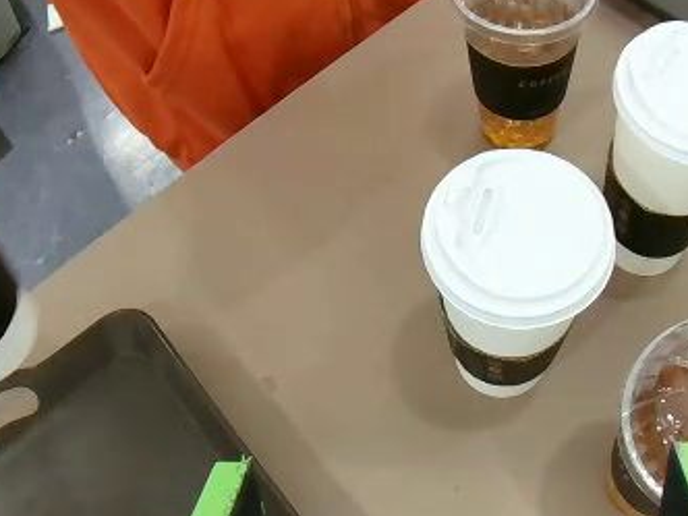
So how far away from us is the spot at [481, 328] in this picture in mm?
349
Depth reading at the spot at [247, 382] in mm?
497
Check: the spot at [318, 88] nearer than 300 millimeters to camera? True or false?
False.
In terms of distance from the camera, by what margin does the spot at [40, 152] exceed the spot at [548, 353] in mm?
1379
